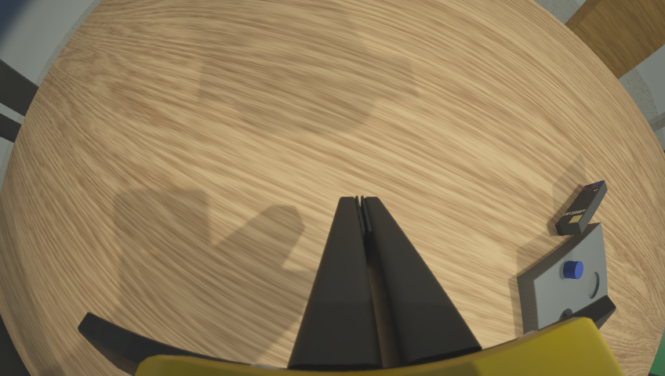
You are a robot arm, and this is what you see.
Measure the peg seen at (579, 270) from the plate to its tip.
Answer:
0.012 m
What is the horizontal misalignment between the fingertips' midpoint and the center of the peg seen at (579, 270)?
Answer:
0.165 m
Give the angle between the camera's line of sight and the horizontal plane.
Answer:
78 deg
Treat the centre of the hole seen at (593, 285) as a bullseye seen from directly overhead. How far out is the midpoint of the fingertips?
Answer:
0.217 m
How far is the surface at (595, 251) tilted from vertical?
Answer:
90 deg
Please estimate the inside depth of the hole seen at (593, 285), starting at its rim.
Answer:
0.003 m
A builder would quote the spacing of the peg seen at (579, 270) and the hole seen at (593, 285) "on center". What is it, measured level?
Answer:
0.052 m
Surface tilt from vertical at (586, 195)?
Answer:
0 deg
